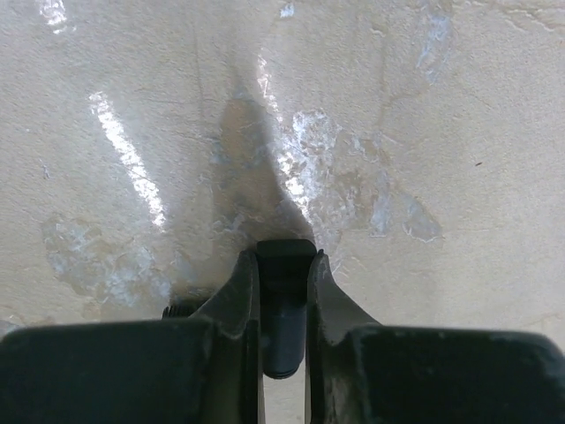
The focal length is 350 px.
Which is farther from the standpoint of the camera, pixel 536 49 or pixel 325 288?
pixel 536 49

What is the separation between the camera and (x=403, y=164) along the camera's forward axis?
0.151 m

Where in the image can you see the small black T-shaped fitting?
(285, 300)

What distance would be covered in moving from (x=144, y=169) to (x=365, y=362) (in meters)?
0.121

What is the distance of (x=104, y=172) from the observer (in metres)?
0.129

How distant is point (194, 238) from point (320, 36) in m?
0.093

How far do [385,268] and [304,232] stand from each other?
0.048 metres

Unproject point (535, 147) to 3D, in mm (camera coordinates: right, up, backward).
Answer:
(115, 33, -160)

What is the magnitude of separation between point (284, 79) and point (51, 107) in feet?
0.266

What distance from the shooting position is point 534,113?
153 millimetres

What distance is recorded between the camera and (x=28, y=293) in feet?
0.469

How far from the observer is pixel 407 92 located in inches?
5.43

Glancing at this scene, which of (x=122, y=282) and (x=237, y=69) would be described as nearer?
(x=237, y=69)

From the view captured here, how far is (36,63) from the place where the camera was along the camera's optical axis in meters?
0.111

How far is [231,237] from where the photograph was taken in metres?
0.150

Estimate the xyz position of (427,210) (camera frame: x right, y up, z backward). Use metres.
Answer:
(0.065, 0.003, -0.163)

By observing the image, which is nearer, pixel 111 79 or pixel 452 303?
pixel 111 79

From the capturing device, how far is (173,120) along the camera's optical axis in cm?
12.6
